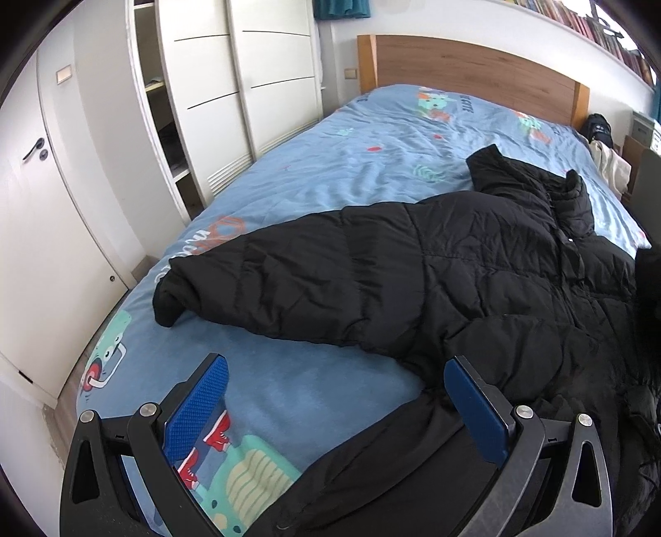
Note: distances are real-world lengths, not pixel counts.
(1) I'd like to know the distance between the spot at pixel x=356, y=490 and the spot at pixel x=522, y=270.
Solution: I'd say 30.9cm.
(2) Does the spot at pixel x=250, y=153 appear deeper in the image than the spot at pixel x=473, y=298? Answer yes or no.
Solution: yes
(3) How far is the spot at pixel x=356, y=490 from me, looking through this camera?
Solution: It's roughly 13.8cm from the lens.
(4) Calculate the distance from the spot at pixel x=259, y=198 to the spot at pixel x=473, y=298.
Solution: That's roughly 43.8cm.
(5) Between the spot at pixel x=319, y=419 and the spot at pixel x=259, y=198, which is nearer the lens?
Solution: the spot at pixel x=319, y=419
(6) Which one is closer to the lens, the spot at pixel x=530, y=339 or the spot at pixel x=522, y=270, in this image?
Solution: It looks like the spot at pixel x=530, y=339 is nearer.
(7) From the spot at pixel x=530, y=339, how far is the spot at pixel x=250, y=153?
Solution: roughly 121.6cm
